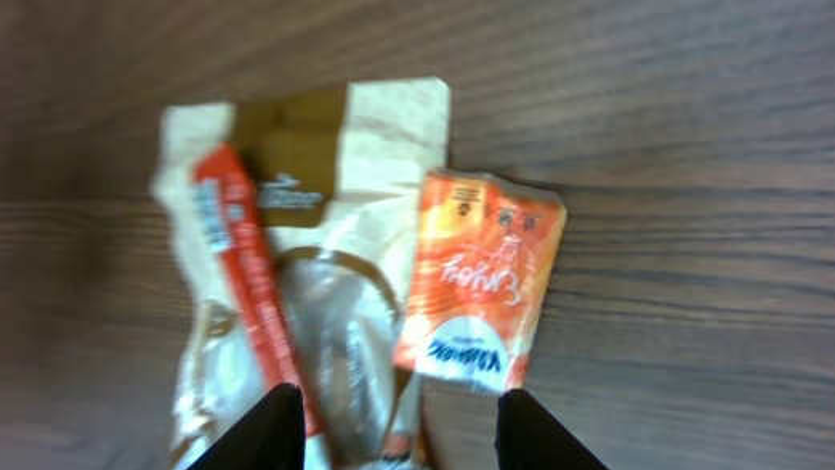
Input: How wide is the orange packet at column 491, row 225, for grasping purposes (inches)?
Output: 1.8
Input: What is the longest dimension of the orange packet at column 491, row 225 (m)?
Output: 0.074
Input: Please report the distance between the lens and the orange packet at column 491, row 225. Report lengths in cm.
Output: 17.7
